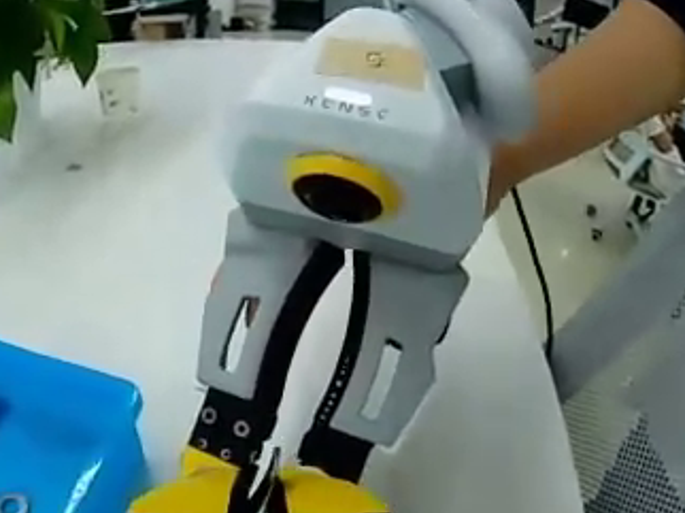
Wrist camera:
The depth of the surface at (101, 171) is 46.6 centimetres.
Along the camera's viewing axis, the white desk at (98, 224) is 37.1 centimetres out.
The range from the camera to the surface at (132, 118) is 61.4 centimetres.
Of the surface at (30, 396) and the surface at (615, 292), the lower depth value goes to the surface at (30, 396).
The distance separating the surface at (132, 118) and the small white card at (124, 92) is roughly 4.6 centimetres.
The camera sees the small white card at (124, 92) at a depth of 58.2 centimetres.
